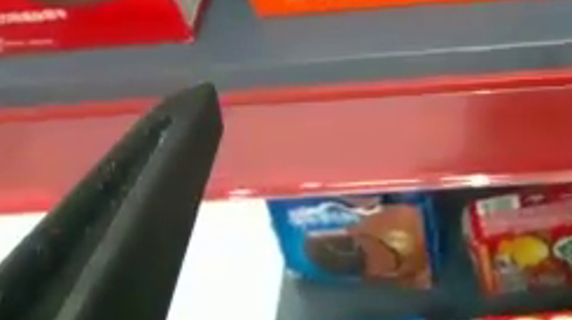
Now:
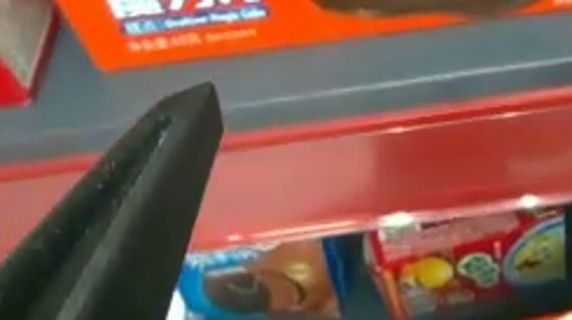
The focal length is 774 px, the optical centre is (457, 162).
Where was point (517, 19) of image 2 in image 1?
out of view
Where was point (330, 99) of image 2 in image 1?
[473, 54]
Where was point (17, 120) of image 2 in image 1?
[180, 55]
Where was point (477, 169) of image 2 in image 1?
out of view
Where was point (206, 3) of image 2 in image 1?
out of view
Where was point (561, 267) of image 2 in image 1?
out of view
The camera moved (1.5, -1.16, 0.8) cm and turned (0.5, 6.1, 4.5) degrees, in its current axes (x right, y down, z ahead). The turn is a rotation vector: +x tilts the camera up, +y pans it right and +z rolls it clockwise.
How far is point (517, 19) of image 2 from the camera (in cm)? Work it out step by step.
Same point in image 1: out of view, so can't triangulate
Estimated depth ≈ 24.8 cm
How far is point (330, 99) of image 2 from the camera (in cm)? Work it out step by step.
Same point in image 1: (473, 54)
Lens distortion: small
With the camera's turn undone = (473, 54) rotated by (-0.5, -6.1, -4.5) degrees = (382, 63)
Shift in x = 382 - 330 = 52 px
Pixels from centre = 382 - 457 = -75 px
Depth = (focal length · move right - pixels from centre · move ahead) / shift = (774 · 1.5 - (-75) · 0.8) / 52 = (1161 - (-60)) / 52 = 1221 / 52 = 23.5 cm
